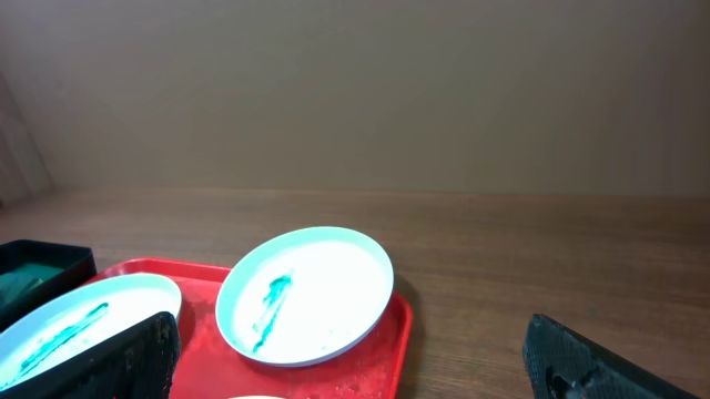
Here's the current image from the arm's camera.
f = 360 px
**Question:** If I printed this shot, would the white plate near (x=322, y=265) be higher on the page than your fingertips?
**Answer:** yes

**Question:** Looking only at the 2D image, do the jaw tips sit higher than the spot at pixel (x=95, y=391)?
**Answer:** yes

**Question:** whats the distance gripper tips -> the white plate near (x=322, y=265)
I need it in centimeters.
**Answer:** 32.3

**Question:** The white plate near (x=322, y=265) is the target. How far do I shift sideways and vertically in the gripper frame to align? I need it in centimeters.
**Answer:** left by 3.6, then down by 17.1

